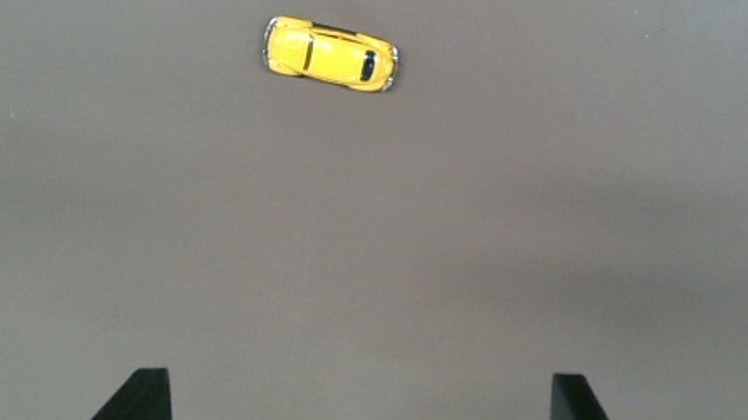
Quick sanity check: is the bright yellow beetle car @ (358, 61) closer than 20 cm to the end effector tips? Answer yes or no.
No

